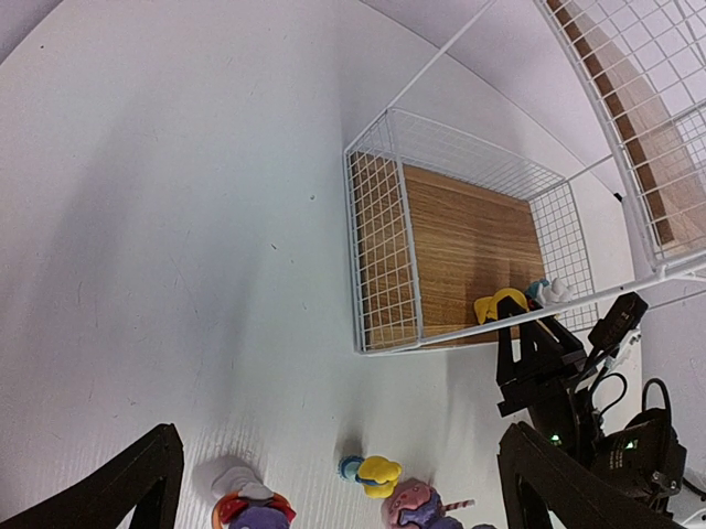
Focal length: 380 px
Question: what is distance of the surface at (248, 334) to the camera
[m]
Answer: approximately 0.271 metres

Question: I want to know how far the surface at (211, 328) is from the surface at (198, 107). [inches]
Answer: approximately 7.8 inches

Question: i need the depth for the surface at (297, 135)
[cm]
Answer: approximately 34.6 centimetres

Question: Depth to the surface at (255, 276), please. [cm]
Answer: approximately 28.7 centimetres

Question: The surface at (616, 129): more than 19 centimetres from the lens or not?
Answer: no

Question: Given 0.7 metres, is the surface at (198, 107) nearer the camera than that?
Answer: yes

